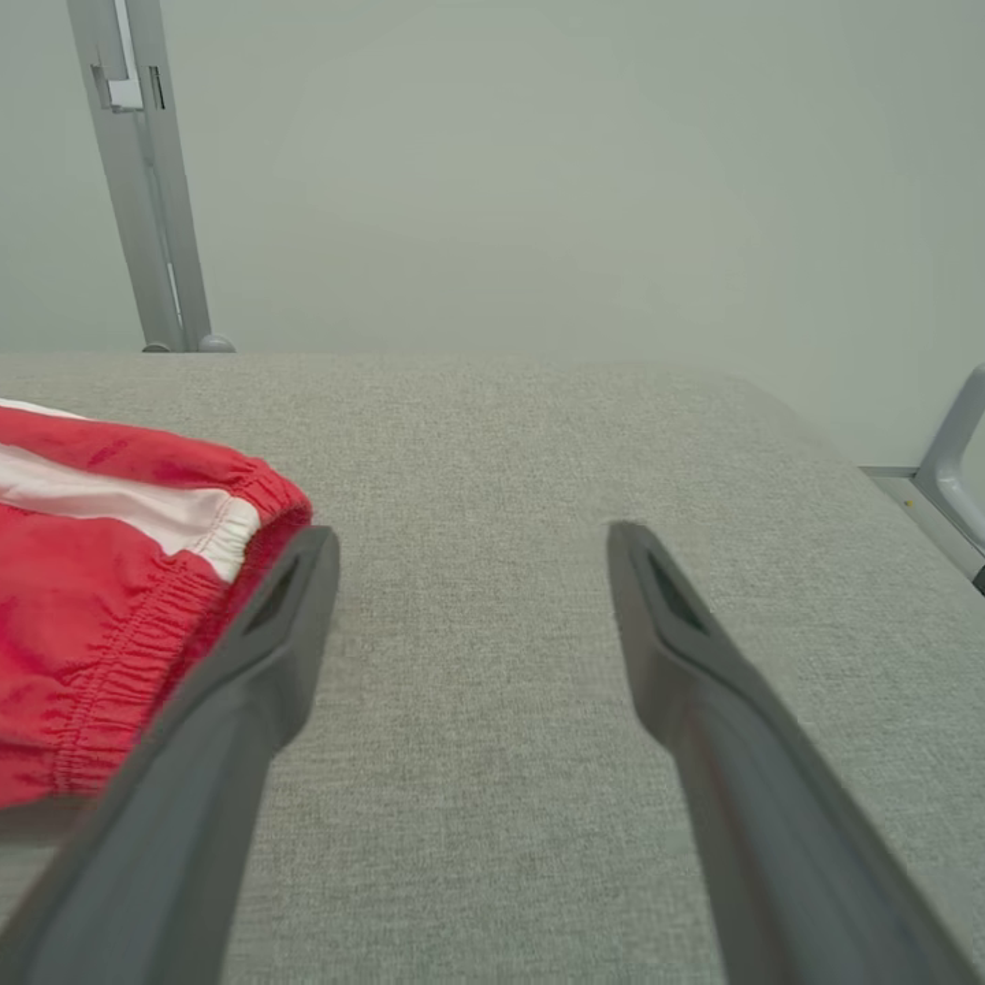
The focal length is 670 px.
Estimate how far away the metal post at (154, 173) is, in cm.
60.2
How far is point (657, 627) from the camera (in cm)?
8.7
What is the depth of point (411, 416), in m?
0.38
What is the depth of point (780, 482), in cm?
35.8
